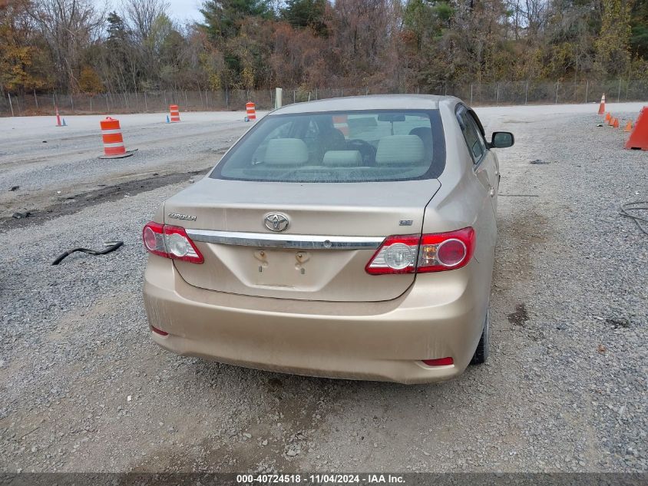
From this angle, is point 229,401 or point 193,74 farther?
point 193,74

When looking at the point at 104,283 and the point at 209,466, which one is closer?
the point at 209,466

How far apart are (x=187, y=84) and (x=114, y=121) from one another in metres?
52.9

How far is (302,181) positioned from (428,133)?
935 mm

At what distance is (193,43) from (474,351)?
225 feet

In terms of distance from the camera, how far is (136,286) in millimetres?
4419

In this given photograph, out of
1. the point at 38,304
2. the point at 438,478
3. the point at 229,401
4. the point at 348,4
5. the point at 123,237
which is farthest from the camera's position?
the point at 348,4

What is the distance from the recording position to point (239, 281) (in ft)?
7.86

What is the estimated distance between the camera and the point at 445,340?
7.27 feet

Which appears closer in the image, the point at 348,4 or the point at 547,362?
the point at 547,362

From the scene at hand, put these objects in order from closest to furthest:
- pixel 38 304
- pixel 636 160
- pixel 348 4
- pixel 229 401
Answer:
pixel 229 401 < pixel 38 304 < pixel 636 160 < pixel 348 4

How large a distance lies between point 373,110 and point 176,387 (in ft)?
7.38

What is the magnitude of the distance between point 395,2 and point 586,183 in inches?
2230

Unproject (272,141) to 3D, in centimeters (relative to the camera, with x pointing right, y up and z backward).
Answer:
(-35, 70, -328)

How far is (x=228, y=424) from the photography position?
262 centimetres

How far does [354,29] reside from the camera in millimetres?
59403

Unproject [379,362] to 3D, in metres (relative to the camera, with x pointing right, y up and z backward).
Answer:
(0.26, -0.56, -2.27)

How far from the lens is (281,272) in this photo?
2.32 meters

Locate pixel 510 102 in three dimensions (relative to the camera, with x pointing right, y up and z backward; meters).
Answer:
(19.17, 14.41, -49.02)

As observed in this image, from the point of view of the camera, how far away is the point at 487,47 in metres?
51.8

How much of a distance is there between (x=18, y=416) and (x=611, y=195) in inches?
298

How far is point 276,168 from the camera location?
3.02 meters

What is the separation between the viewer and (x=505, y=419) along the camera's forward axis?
255 cm
